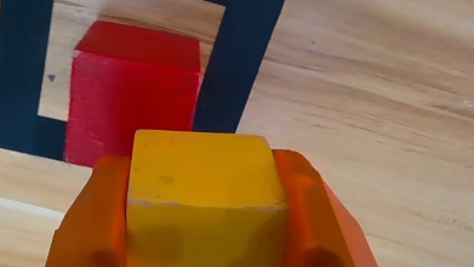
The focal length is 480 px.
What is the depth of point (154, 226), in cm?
11.9
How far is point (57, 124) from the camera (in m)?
0.20
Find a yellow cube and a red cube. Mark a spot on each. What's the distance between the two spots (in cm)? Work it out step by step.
Yellow cube: pixel (206, 187), depth ≈ 12.3 cm
Red cube: pixel (129, 86), depth ≈ 14.8 cm
Difference in the image plane ≈ 3.7 cm
Depth difference = 14.8 − 12.3 = 2.5 cm
Straight-line distance = √(difference in the image plane² + depth difference²) = √(3.7² + 2.5²) = 4.5 cm
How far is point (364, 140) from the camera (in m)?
0.20
